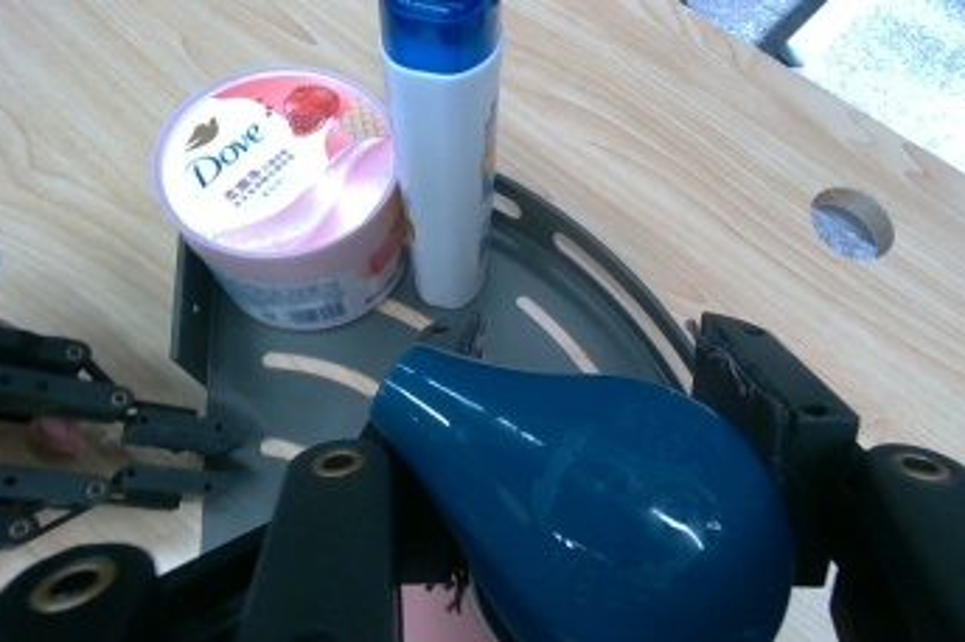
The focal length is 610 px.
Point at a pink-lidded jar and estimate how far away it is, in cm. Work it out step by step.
Pixel: (276, 186)
Edges: (258, 70), (299, 328)
Apparent span = sqrt((299 - 258)**2 + (328 - 70)**2) = 261 px
Physical span ~ 11.1 cm
Depth = focal length * physical span / apparent span = 610 * 11.1 / 261 = 25.9 cm
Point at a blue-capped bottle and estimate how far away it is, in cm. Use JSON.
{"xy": [441, 35], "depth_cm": 15.5}
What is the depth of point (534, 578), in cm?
7.4
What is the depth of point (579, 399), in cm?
8.4
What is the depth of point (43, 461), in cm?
25.4
